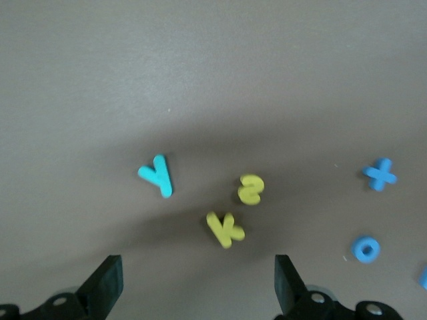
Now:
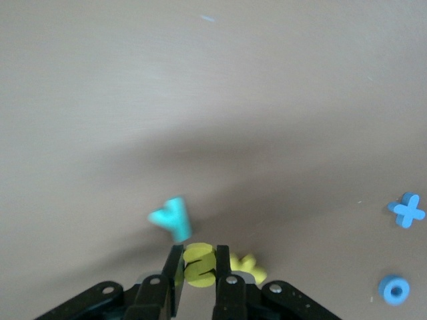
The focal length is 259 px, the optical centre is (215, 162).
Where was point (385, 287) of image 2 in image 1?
[358, 247]
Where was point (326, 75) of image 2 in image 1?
[305, 40]
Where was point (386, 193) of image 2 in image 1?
[361, 158]
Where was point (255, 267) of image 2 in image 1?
[234, 226]
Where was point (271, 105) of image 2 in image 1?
[252, 68]
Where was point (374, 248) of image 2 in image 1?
[348, 210]
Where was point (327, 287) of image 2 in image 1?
[303, 247]
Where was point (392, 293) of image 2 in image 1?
[364, 252]
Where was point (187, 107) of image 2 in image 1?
[169, 68]
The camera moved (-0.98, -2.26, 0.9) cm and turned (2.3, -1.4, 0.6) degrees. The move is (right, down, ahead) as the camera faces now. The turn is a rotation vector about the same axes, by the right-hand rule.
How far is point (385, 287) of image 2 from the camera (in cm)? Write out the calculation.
Same point in image 1: (358, 247)
Lens distortion: small
Without the rotation = (358, 247) rotated by (-2.3, 1.4, -0.6) degrees = (369, 258)
Parallax in y = 258 - 287 = -29 px
Pixels from centre = 258 - 162 = 96 px
Depth = (focal length * move down - pixels from centre * move ahead) / parallax = (259 * (-2.26) - 96 * 0.9) / (-29) = (-585.34 - 86.4) / (-29) = -671.74 / (-29) = 23.2 cm
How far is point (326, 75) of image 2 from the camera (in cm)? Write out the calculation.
Same point in image 1: (305, 40)
Lens distortion: small
Without the rotation = (305, 40) rotated by (-2.3, 1.4, -0.6) degrees = (309, 51)
Parallax in y = 51 - 75 = -24 px
Pixels from centre = 51 - 162 = -111 px
Depth = (focal length * move down - pixels from centre * move ahead) / parallax = (259 * (-2.26) - (-111) * 0.9) / (-24) = (-585.34 - (-99.9)) / (-24) = -485.44 / (-24) = 20.2 cm
